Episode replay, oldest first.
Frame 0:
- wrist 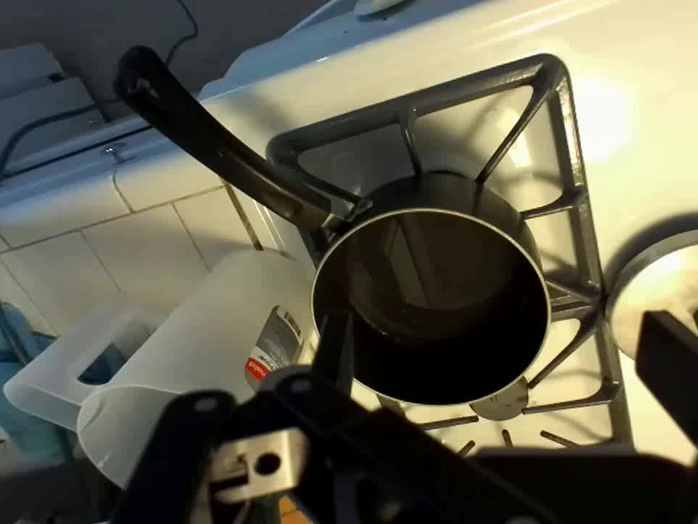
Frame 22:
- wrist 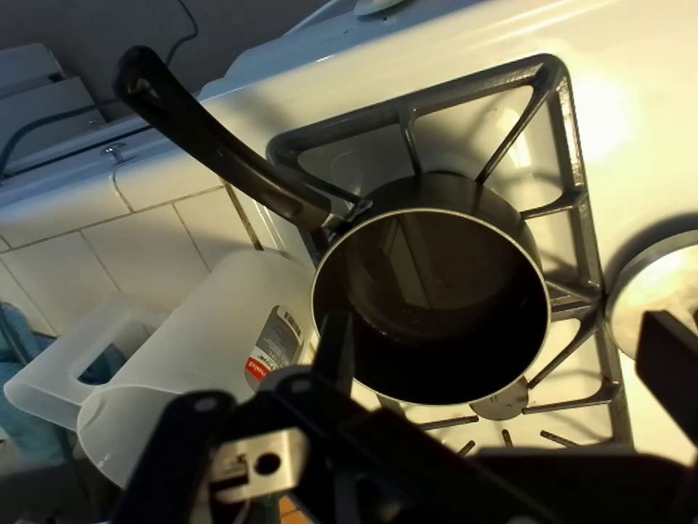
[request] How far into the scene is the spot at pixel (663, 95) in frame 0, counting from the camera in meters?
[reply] Close to 0.398 m.
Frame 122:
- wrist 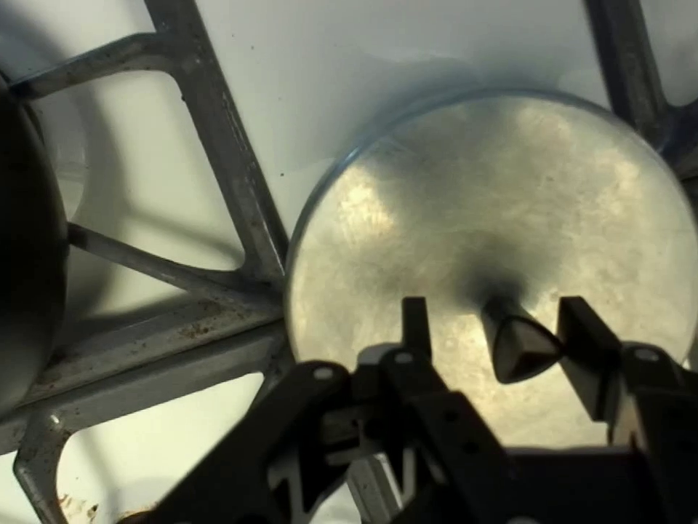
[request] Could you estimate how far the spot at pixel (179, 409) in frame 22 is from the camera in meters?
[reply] It's 0.108 m away.
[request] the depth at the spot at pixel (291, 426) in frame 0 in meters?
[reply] Approximately 0.108 m.
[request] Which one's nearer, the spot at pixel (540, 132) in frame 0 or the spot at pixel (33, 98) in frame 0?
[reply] It looks like the spot at pixel (540, 132) in frame 0 is nearer.
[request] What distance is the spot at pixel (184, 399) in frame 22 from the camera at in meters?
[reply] I'd say 0.110 m.
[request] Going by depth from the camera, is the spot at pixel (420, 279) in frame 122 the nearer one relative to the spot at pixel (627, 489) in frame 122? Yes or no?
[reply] No
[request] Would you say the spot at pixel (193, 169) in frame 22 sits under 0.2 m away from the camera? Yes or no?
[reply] No
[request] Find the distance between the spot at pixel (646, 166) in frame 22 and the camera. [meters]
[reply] The spot at pixel (646, 166) in frame 22 sits about 0.427 m away.
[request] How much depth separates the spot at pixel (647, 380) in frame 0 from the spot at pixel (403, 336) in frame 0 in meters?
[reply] Estimated 0.361 m.
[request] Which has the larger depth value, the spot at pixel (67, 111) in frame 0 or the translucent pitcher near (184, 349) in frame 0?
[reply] Farther: the spot at pixel (67, 111) in frame 0
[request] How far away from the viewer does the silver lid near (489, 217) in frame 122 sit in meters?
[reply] Approximately 0.176 m.
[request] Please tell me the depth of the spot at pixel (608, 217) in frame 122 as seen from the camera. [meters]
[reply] It's about 0.175 m away.
